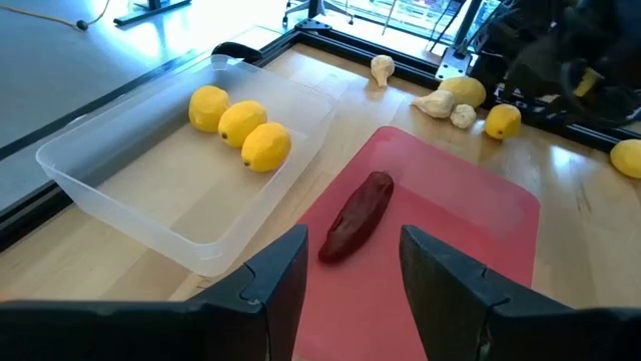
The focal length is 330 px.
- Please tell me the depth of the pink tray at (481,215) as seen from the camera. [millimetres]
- 375 mm.
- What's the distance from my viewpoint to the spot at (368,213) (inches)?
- 12.9 in.
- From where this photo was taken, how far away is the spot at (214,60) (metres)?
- 0.439 m.
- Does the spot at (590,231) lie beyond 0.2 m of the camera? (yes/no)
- Yes.
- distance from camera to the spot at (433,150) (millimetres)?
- 363 mm.
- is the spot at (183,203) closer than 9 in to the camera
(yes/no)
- No.
